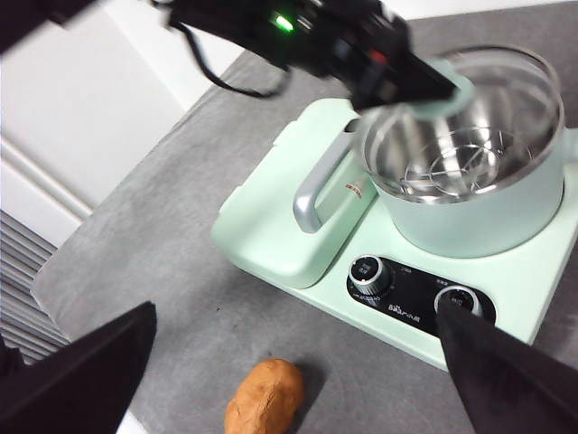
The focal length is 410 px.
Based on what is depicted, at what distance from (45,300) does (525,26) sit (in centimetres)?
91.2

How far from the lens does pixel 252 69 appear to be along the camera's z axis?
3.143 feet

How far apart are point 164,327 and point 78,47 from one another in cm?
122.6

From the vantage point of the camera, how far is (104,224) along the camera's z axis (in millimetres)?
822

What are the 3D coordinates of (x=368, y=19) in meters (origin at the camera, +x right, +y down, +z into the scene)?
(0.048, -0.132, 0.276)

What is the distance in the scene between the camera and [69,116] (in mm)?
1417

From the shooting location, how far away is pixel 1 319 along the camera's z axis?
1.442 m

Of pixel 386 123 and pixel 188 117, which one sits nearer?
pixel 386 123

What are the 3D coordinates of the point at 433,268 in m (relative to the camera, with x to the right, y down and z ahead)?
(0.123, 0.048, 0.366)

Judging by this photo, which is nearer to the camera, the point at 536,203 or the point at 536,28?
the point at 536,203

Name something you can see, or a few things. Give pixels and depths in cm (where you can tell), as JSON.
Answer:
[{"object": "steamer", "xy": [479, 208], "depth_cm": 30.2}, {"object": "wire rack", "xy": [451, 167]}]

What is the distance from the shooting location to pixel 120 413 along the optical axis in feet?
0.339

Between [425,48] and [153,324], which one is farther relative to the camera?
[425,48]

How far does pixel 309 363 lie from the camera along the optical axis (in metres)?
0.427

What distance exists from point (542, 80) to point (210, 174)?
21.98 inches

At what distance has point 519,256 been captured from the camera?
13.22 inches

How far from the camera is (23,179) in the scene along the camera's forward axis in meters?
1.370

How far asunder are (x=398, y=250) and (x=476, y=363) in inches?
11.80
